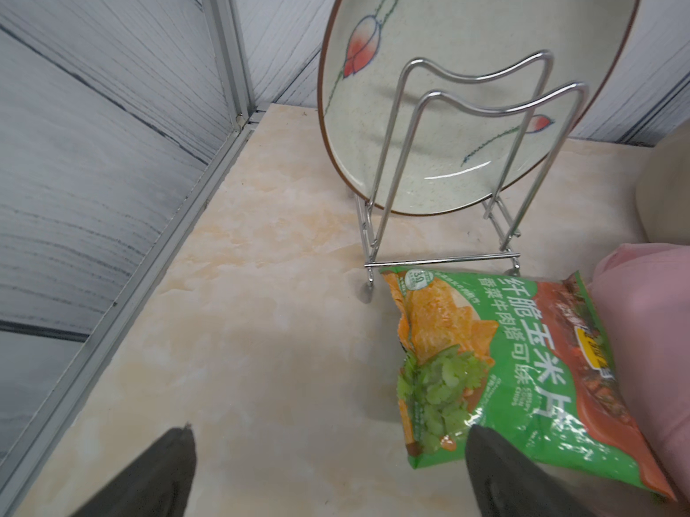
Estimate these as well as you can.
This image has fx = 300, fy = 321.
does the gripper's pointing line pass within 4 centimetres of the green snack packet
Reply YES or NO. NO
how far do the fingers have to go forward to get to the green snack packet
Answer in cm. Around 5.3 centimetres forward.
